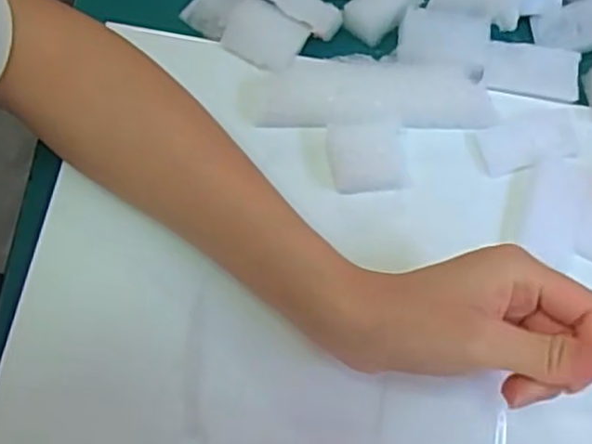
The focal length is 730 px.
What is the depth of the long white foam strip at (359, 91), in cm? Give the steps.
Edge pixels: (255, 94), (489, 96)
Physical size ≈ 12.0 cm
Size in pixels = √((489 - 255)² + (96 - 94)²) = 234 px
Depth = focal length · physical size / size in pixels = 730 · 12.0 / 234 = 37.4 cm
